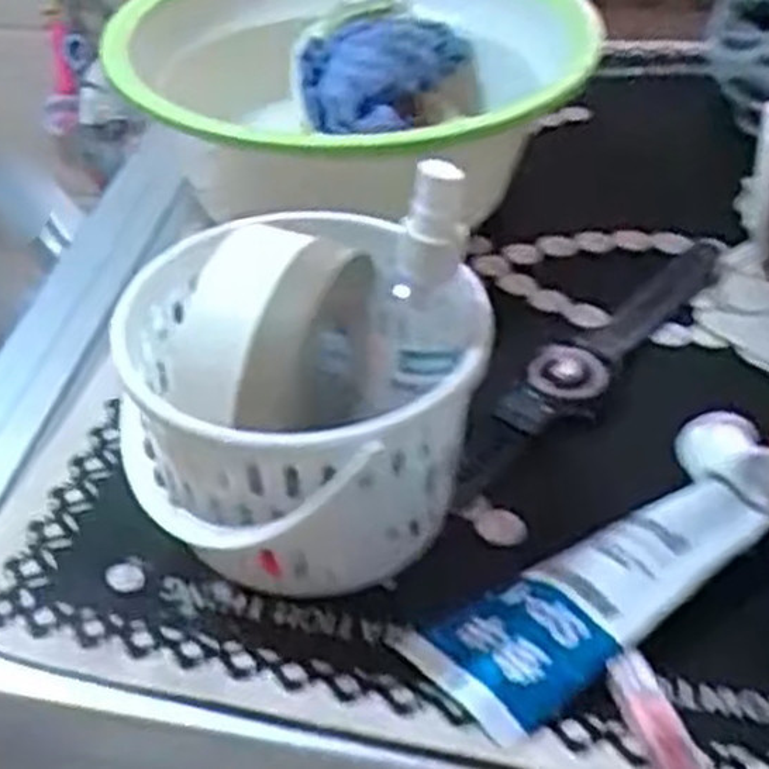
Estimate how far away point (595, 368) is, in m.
0.52
